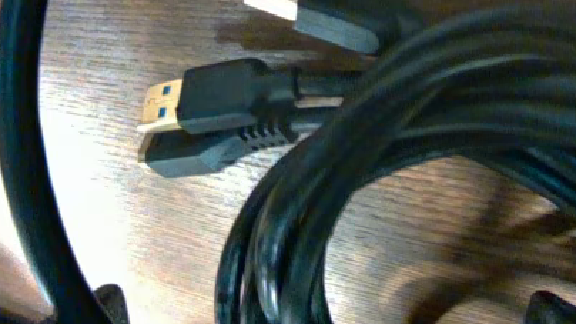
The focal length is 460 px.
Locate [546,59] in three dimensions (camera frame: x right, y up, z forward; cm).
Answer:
(4.2, 1.7, 7.1)

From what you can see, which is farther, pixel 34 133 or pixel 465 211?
pixel 465 211

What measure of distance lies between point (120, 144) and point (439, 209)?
0.11 m

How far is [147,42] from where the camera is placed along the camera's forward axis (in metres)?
0.13

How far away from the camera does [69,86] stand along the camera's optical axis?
16.0 centimetres

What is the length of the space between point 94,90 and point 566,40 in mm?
136

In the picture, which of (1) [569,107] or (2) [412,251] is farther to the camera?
(2) [412,251]

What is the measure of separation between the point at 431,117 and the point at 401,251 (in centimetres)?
5.6

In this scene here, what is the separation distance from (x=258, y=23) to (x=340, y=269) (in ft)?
0.25

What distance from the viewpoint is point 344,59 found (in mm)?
103

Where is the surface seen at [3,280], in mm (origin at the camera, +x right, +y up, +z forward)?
(-169, -71, 293)

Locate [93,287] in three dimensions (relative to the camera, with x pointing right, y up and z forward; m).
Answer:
(-0.091, -0.059, 0.228)

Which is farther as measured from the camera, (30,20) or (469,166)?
(469,166)

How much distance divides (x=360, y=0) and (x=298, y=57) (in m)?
0.02

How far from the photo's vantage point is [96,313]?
0.234 feet

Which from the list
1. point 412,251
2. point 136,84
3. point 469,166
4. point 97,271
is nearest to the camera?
point 469,166

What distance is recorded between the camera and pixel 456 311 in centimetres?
12.6

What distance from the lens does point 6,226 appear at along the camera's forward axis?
9.75 inches

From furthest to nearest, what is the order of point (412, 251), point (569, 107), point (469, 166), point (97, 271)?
point (97, 271), point (412, 251), point (469, 166), point (569, 107)

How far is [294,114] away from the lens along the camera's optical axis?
100mm

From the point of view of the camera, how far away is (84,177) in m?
0.18

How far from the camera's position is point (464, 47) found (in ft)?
0.24
